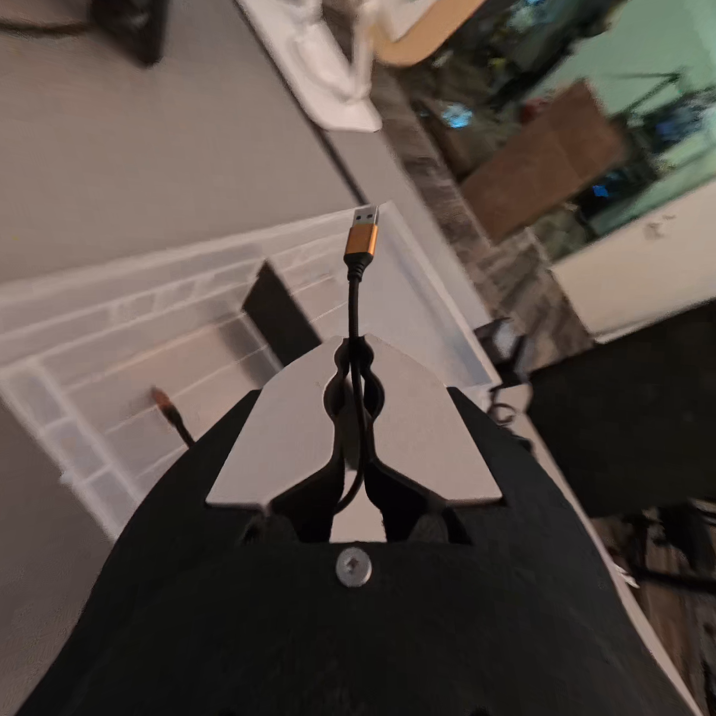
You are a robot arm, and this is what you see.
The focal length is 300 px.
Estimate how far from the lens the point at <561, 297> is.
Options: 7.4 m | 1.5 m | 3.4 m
3.4 m
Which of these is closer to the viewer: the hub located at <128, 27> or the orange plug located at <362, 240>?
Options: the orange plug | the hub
the orange plug
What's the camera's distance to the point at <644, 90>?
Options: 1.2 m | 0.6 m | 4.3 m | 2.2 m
4.3 m
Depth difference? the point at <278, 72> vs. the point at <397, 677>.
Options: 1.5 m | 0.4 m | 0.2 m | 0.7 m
0.4 m
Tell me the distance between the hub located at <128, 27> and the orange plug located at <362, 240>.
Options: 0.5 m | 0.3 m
0.3 m
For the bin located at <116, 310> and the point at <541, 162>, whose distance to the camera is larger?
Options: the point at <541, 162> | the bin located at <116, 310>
the point at <541, 162>
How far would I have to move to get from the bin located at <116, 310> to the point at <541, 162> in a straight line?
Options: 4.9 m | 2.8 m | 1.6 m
2.8 m
